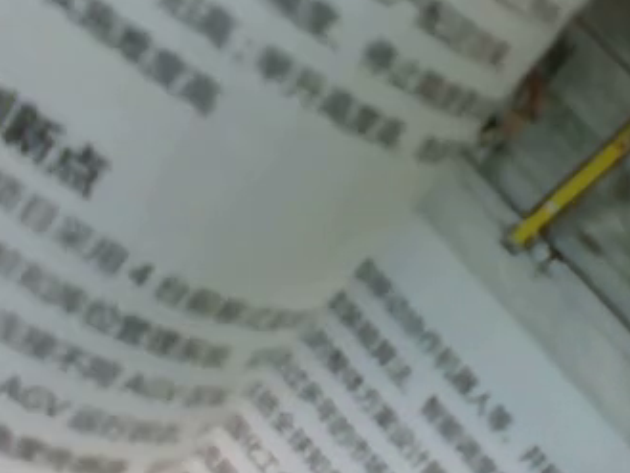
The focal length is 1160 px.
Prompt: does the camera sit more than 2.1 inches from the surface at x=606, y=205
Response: yes

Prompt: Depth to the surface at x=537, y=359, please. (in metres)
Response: 0.132

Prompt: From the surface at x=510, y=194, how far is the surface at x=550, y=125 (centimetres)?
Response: 0.9

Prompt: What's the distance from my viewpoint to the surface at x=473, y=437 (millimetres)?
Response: 134

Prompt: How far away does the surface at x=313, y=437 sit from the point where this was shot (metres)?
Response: 0.140

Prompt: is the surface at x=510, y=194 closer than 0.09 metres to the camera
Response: no

